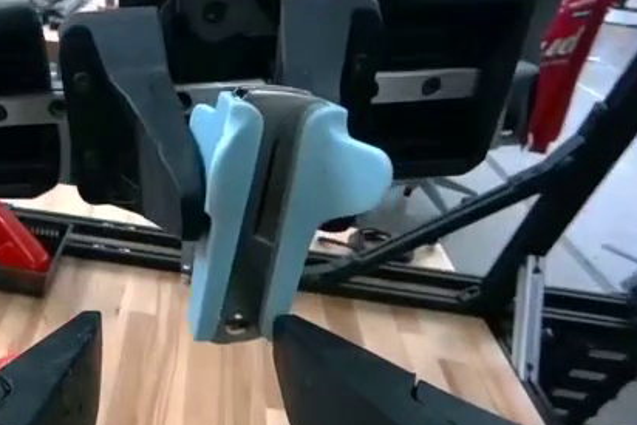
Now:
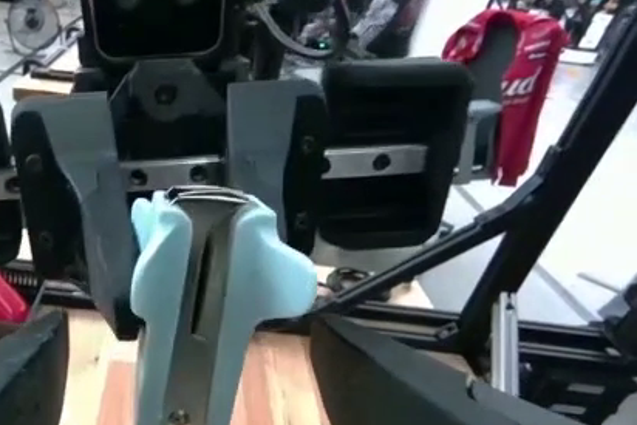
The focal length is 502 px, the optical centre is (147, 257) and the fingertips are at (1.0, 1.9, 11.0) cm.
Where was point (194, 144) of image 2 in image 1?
[238, 68]
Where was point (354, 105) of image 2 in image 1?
[406, 27]
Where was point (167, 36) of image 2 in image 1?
out of view
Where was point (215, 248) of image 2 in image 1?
[281, 148]
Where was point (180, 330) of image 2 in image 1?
[244, 228]
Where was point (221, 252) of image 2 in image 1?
[287, 152]
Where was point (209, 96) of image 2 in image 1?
[256, 16]
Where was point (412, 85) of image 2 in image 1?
[472, 1]
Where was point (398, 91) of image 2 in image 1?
[455, 10]
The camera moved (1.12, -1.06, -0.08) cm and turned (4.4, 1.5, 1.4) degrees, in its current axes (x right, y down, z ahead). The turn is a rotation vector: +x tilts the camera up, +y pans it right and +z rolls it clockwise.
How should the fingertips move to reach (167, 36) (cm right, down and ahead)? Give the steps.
Match in image 1: out of view, so can't triangulate
Estimated depth ≈ 17.6 cm
Right of the camera = (x − centre x) × depth ÷ focal length = (167 − 147) × 17.6 ÷ 502 = 0.7 cm
Down from the camera = (y − centre y) × depth ÷ focal length = (36 − 257) × 17.6 ÷ 502 = -7.7 cm
Offset = (right, down, depth) − fingertips = (0.7, -7.7, 17.6) − (1.0, 1.9, 11.0) = (-0.3, -9.6, 6.6) cm
Would the fingertips close on that exact spot? no
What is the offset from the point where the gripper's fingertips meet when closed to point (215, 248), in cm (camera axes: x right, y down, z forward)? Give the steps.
Match in image 1: (281, 148)
Lens distortion: small
Corrected for the turn = (281, 148) rotated by (-4.4, -1.5, -1.4) degrees = (263, 185)
Parallax in y = 185 − 248 = -63 px
Pixels from centre = 185 − 257 = -72 px
Depth = (focal length × move down − pixels from centre × move ahead) ÷ parallax = (502 × (-1.06) − (-72) × (-0.08)) ÷ (-63) = (-532.12 − 5.76) ÷ (-63) = -537.88 ÷ (-63) = 8.5 cm
Right of the camera = (x − centre x) × depth ÷ focal length = (215 − 147) × 8.5 ÷ 502 = 1.2 cm
Down from the camera = (y − centre y) × depth ÷ focal length = (248 − 257) × 8.5 ÷ 502 = -0.2 cm
Offset = (right, down, depth) − fingertips = (1.2, -0.2, 8.5) − (1.0, 1.9, 11.0) = (0.2, -2.1, -2.5) cm
Would the fingertips close on that exact spot? no
